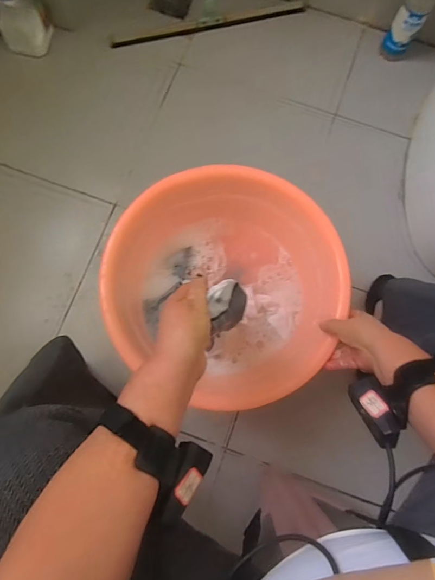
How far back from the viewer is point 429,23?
2.963 feet

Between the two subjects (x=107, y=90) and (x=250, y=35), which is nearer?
(x=107, y=90)

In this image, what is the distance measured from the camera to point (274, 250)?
0.708 meters

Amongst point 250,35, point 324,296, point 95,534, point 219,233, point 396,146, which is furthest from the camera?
point 250,35

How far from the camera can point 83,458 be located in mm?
296

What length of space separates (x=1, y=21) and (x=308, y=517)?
1.144 metres

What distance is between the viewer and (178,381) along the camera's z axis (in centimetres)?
34.6

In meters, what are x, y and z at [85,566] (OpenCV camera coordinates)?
(-0.085, 0.178, 0.250)

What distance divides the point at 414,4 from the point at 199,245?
71.8 cm

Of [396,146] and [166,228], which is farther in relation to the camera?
[396,146]

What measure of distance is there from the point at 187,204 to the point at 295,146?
0.422 meters

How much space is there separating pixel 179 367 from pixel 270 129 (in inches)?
30.63

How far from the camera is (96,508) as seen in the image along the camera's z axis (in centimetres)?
26.8

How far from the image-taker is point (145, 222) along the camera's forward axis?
2.051 ft

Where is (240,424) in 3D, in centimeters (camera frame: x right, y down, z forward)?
(4.5, 26.9, 77.4)

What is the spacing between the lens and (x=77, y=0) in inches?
37.92

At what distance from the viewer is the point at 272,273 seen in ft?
2.296

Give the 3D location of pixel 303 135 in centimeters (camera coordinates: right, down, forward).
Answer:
(20.8, -37.5, 94.0)

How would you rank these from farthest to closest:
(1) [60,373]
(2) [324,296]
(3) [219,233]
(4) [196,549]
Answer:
(3) [219,233], (2) [324,296], (1) [60,373], (4) [196,549]

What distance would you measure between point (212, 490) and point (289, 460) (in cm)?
16.0

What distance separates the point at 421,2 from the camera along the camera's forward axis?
0.831 metres

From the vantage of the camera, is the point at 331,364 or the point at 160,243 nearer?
the point at 331,364

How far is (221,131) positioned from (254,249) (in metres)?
0.405
